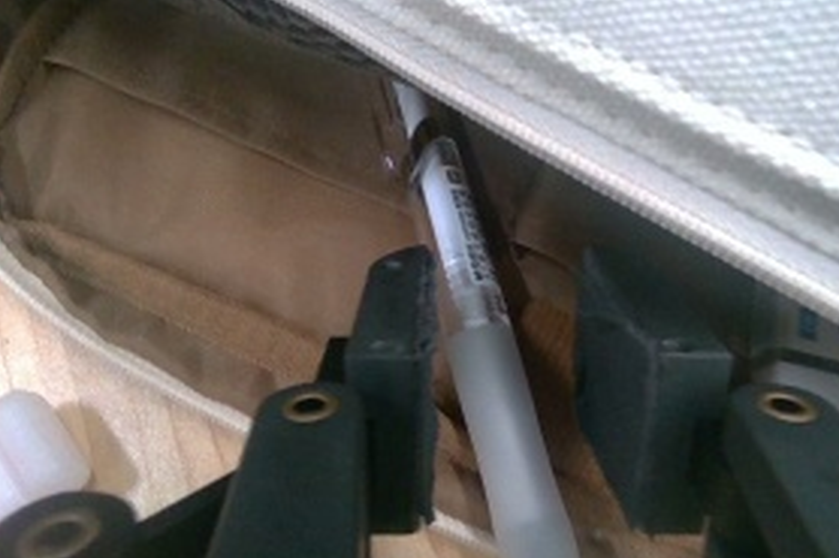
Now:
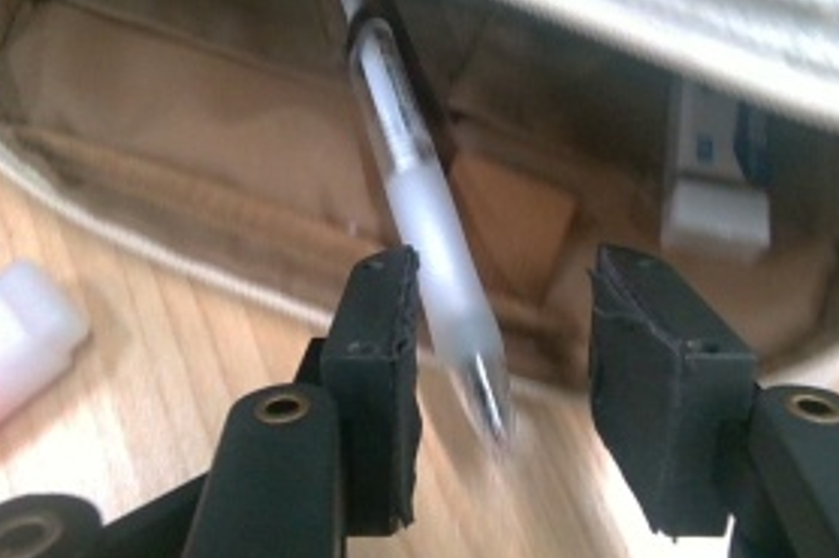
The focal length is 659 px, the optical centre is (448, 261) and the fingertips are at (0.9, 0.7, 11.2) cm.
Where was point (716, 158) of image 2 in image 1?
[821, 338]
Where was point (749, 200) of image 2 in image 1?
out of view
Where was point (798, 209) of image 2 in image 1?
out of view
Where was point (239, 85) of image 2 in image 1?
[278, 191]
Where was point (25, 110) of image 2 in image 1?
[31, 200]
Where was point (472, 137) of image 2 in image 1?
[538, 278]
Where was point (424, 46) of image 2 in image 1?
[487, 163]
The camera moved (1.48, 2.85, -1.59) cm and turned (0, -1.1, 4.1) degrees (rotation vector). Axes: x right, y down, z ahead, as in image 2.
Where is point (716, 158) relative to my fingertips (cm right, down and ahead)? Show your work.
Same point in image 1: (821, 338)
Lens distortion: small
Corrected for the turn = (821, 338) rotated by (0, 1.1, -4.1) degrees = (843, 311)
Shift in y = 311 - 158 = 153 px
Pixels from centre = 311 - 261 = 50 px
Depth = (focal length * move down - pixels from centre * move ahead) / shift = (659 * 2.85 - 50 * (-1.59)) / 153 = (1878.15 - (-79.5)) / 153 = 1957.65 / 153 = 12.8 cm
Right of the camera = (x - centre x) * depth / focal length = (716 - 448) * 12.8 / 659 = 5.2 cm
Down from the camera = (y - centre y) * depth / focal length = (158 - 261) * 12.8 / 659 = -2.0 cm
From the fingertips = (right, down, depth) - fingertips = (5.2, -2.0, 12.8) - (0.9, 0.7, 11.2) = (4.3, -2.7, 1.6) cm
Between the fingers? no
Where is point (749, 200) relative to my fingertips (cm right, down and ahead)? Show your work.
Same point in image 1: out of view, so can't triangulate
Estimated depth: about 12.3 cm
Right of the camera = (x - centre x) * depth / focal length = (749 - 448) * 12.3 / 659 = 5.6 cm
Down from the camera = (y - centre y) * depth / focal length = (200 - 261) * 12.3 / 659 = -1.1 cm
From the fingertips = (right, down, depth) - fingertips = (5.6, -1.1, 12.3) - (0.9, 0.7, 11.2) = (4.7, -1.8, 1.1) cm
Between the fingers? no
